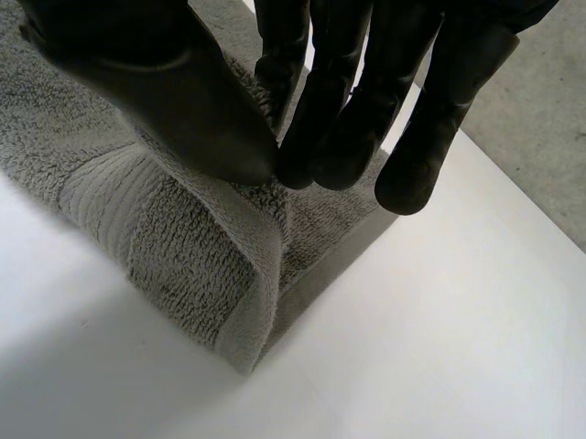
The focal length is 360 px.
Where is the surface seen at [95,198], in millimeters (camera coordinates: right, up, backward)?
(-87, 8, -160)

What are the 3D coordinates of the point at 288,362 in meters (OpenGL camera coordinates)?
(0.000, -0.074, -0.182)

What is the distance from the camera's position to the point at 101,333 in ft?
0.479

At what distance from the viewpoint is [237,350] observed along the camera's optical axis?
163 mm

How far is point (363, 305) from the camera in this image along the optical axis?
0.232m

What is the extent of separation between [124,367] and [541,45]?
0.629 metres

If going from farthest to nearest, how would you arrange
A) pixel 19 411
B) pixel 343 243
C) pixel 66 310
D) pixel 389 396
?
pixel 343 243, pixel 389 396, pixel 66 310, pixel 19 411

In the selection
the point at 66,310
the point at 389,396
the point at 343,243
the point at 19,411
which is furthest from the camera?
the point at 343,243

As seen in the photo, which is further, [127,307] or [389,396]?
[389,396]

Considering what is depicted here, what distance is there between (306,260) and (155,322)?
3.99 inches

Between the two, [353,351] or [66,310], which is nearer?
[66,310]

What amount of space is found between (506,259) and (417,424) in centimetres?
25.0

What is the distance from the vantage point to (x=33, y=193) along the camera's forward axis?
0.164m

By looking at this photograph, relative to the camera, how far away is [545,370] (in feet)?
0.981

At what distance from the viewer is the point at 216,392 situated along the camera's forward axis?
156 mm

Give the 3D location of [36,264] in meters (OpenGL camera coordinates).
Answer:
(-0.106, -0.020, -0.149)

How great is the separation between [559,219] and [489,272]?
323mm

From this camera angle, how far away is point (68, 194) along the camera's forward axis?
0.533 feet

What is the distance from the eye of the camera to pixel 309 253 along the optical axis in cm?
23.4

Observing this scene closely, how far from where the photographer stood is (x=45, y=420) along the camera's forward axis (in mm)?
122

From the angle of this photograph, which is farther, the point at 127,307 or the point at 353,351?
the point at 353,351

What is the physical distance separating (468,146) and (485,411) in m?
0.413

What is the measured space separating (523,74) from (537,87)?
0.089 feet
